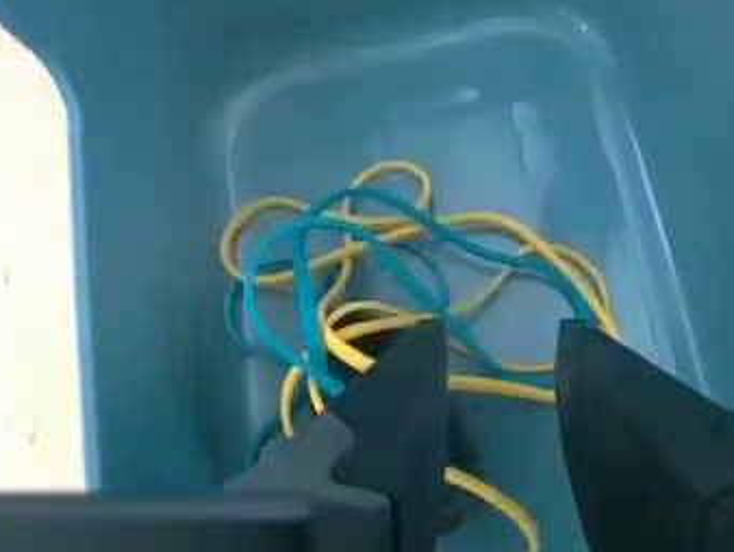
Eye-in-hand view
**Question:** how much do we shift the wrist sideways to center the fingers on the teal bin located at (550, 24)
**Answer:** 2 cm right

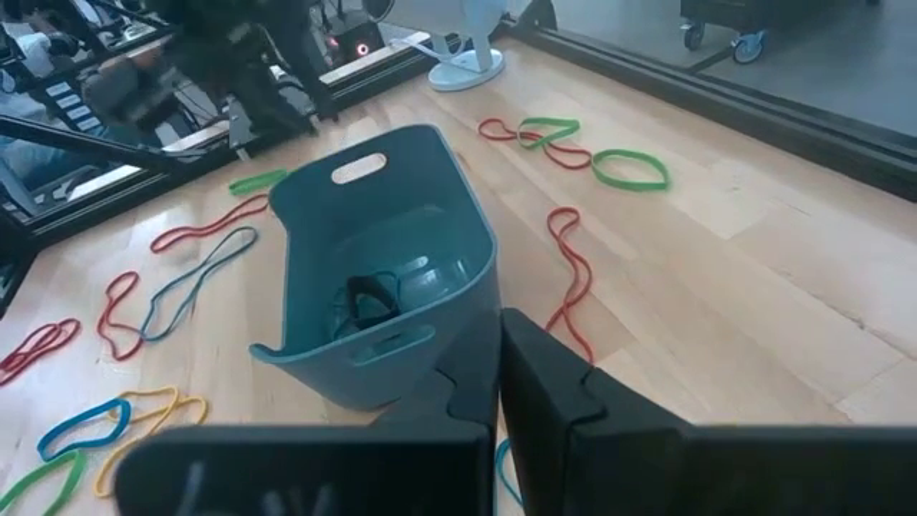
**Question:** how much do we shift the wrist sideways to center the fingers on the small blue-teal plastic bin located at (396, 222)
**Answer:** 7 cm left

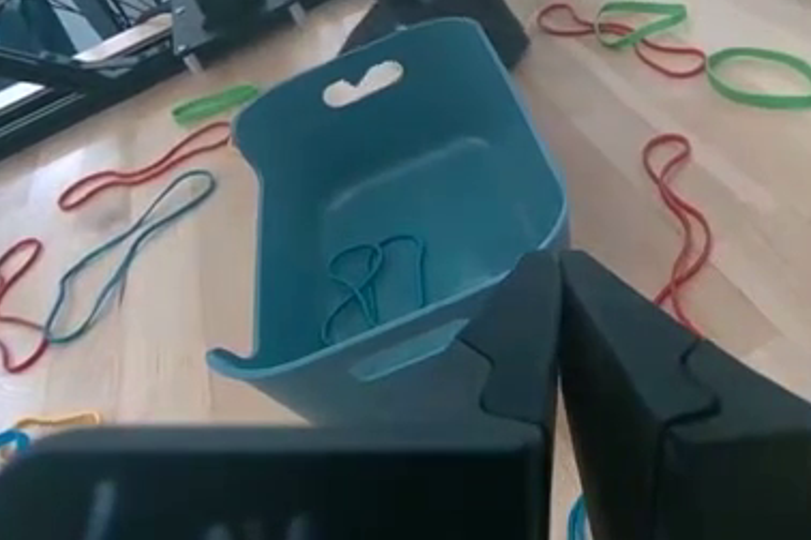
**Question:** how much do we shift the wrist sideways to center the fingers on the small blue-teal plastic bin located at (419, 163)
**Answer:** 6 cm left

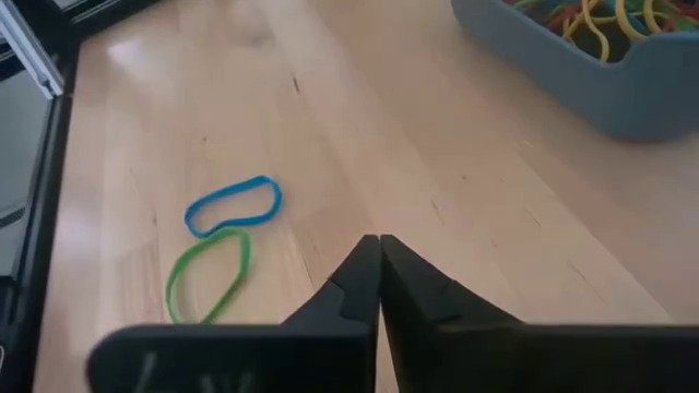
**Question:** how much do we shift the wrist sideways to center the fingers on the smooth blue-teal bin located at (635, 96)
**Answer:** 12 cm right

